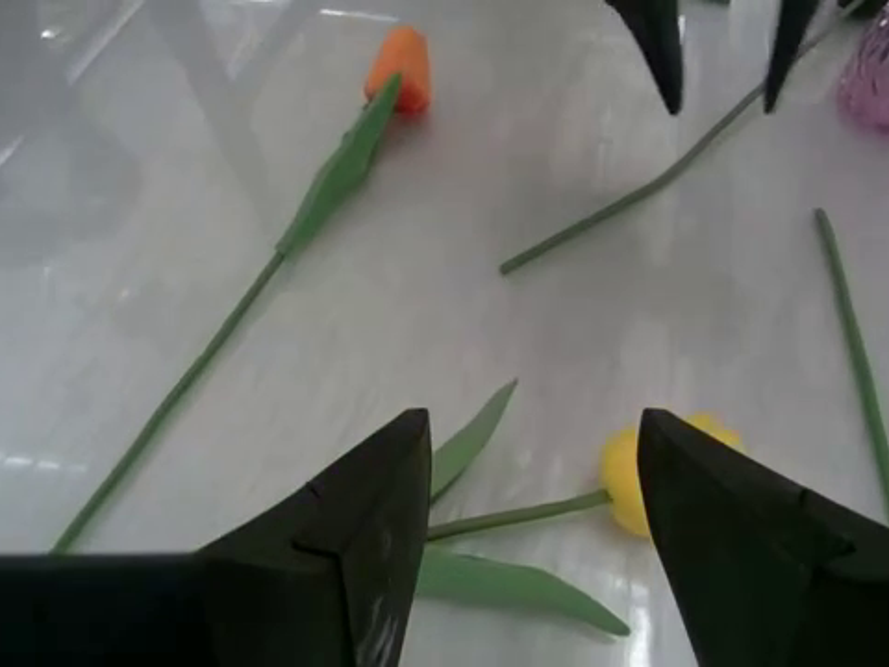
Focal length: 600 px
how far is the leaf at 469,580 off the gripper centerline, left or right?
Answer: left 1.4 centimetres
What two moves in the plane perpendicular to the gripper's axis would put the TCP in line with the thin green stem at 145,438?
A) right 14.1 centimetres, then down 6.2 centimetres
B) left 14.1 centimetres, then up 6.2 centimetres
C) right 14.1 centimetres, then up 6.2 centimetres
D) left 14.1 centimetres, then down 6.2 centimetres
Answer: D
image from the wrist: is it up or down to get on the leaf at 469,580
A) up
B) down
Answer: B
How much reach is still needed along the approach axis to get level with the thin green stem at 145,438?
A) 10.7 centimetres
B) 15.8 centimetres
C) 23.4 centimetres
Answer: A
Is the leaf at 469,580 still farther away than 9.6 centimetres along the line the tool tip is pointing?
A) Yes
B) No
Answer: B
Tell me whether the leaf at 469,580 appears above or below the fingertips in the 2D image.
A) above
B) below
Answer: B
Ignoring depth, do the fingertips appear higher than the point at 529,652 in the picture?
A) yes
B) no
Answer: A
